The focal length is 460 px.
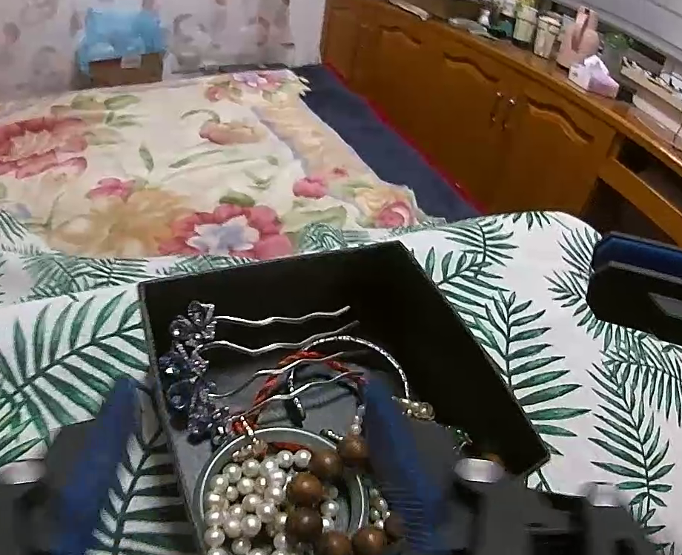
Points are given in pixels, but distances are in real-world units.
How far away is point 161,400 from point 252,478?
0.051m

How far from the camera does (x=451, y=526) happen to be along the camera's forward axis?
71 millimetres

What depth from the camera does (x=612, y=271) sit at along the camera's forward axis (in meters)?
0.121

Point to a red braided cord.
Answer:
(310, 370)

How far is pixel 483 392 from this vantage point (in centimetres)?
18.3

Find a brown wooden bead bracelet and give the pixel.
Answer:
(317, 496)

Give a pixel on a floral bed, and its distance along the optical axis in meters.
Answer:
(104, 163), 0.815 meters

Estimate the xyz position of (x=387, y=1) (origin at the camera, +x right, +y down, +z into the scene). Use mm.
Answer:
(244, -1137, 1653)

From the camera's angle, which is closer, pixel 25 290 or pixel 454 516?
pixel 454 516

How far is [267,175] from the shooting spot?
2.862ft

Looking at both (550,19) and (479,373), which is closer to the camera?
(479,373)

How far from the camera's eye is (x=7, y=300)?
0.416 metres

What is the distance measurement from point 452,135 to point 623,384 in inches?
56.06

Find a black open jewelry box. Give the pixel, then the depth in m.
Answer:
(458, 326), 0.195 m

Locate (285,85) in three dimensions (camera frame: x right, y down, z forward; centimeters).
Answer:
(-14.8, -56.3, 125.3)

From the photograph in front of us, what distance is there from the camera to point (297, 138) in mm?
1030

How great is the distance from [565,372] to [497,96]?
1323 millimetres

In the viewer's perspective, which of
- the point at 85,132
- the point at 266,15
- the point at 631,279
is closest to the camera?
the point at 631,279

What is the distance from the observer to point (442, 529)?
0.230 feet

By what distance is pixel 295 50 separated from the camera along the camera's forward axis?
6.686 ft

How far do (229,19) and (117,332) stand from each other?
194.5 cm

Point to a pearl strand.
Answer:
(251, 511)
